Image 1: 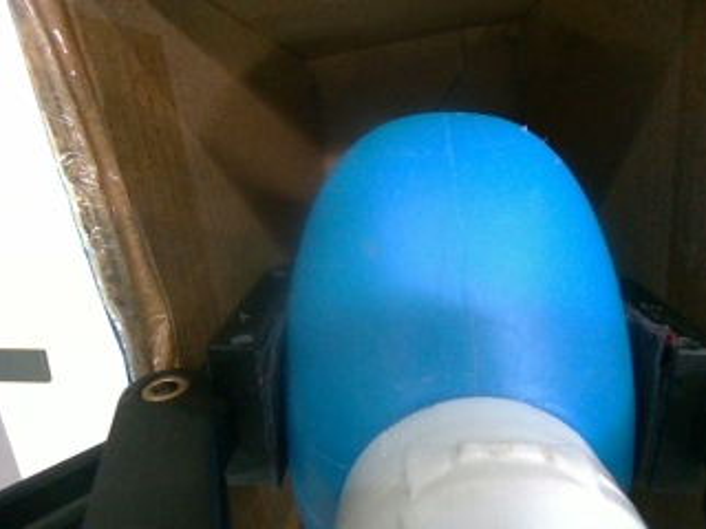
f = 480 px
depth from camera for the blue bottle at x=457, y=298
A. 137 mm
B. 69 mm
B. 69 mm
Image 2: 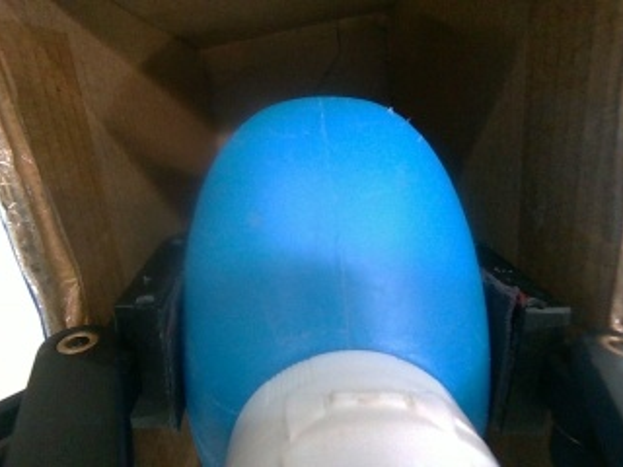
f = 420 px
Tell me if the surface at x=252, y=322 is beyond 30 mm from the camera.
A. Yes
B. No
A. Yes
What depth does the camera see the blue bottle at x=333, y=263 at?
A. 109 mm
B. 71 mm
B. 71 mm
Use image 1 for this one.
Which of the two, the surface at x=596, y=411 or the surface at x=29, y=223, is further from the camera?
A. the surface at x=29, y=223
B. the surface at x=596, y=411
A. the surface at x=29, y=223
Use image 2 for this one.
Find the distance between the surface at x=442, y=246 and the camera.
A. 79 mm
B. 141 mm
A. 79 mm
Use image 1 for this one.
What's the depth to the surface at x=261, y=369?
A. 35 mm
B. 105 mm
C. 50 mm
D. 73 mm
D. 73 mm
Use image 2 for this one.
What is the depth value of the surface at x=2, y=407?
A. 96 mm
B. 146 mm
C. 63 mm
C. 63 mm
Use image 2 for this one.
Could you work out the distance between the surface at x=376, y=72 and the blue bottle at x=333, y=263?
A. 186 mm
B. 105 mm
A. 186 mm
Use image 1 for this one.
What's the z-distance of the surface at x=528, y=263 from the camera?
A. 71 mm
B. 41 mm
A. 71 mm
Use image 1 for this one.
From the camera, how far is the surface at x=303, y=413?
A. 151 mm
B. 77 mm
B. 77 mm
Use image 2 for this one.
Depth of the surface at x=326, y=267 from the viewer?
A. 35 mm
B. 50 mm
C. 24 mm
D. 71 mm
D. 71 mm
